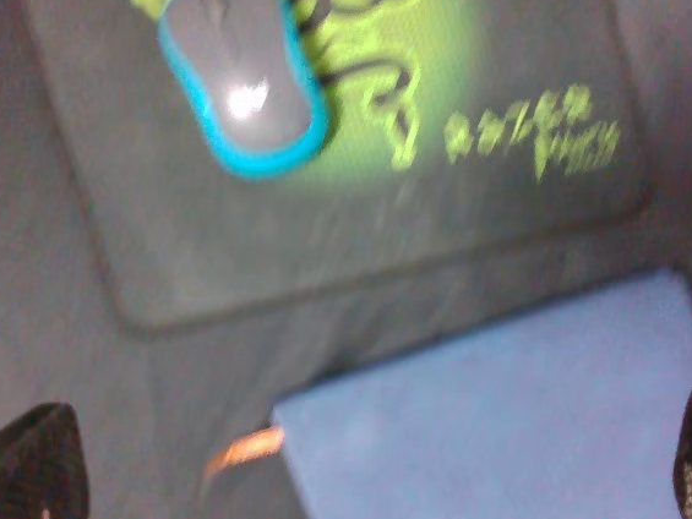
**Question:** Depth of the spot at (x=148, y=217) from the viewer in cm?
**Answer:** 34.9 cm

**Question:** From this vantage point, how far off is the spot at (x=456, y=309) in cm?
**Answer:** 36.4 cm

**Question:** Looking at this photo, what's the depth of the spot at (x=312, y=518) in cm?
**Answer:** 35.0 cm

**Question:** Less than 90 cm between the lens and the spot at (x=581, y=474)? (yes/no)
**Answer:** Yes

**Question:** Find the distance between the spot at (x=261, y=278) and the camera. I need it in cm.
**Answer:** 35.6 cm

